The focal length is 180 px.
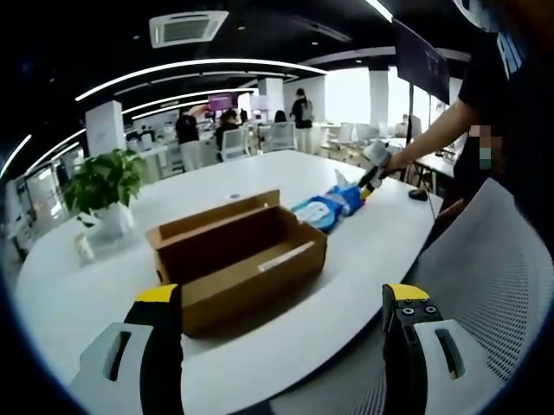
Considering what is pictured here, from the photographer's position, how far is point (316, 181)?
79.2cm

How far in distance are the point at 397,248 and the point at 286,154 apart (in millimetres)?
1056

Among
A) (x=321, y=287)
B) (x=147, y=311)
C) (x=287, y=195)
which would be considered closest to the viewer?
(x=147, y=311)

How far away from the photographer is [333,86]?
4720 mm

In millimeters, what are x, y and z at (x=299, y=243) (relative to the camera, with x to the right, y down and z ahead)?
(36, 82, 402)

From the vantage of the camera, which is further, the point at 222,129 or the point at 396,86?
the point at 396,86

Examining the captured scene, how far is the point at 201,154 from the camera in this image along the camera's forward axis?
2.728m

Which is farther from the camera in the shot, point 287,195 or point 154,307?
point 287,195

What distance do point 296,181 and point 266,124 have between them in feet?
10.938

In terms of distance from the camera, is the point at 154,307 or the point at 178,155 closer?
the point at 154,307

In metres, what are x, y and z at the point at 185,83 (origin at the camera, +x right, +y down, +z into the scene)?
(-3.341, -4.225, 4.574)

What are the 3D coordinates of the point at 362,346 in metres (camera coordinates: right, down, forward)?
(0.128, 0.226, 0.210)

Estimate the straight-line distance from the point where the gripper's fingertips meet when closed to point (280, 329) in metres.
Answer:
0.190

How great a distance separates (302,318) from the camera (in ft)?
0.862

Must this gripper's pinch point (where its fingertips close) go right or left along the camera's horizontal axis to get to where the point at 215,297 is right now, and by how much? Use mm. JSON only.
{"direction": "left", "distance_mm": 88}

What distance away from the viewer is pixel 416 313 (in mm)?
62

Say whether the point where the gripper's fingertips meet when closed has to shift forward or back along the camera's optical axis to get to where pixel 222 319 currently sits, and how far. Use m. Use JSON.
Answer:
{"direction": "forward", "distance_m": 0.116}

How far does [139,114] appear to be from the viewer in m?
4.291

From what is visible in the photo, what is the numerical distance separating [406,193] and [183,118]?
9.498ft

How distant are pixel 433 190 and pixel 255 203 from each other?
2.140 m

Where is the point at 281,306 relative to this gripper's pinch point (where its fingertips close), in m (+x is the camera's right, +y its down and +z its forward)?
(0.000, 0.124, 0.162)

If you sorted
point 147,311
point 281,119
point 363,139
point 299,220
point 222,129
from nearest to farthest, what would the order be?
point 147,311 < point 299,220 < point 222,129 < point 281,119 < point 363,139

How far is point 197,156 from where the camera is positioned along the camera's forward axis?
262.4cm

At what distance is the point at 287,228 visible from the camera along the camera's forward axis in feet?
1.376

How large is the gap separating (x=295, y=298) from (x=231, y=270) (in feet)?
0.491

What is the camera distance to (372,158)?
0.505 metres

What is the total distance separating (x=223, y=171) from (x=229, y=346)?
0.923 metres
